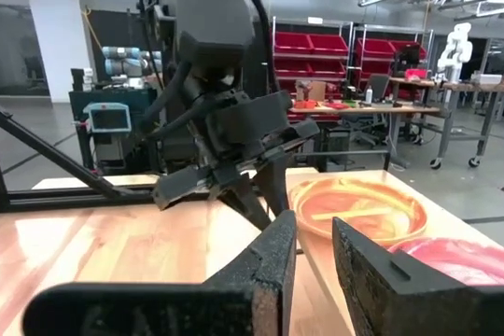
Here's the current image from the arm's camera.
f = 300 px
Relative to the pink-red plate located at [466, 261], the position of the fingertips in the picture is higher.
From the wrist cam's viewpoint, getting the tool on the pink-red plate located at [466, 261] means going down.
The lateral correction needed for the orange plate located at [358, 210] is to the right.
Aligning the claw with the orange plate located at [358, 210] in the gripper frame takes 8.2 cm right and 11.5 cm down.
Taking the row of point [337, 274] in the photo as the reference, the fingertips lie above it.
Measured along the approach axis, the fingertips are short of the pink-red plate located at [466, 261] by 12.2 cm.
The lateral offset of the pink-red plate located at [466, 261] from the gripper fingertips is 15.2 cm right.
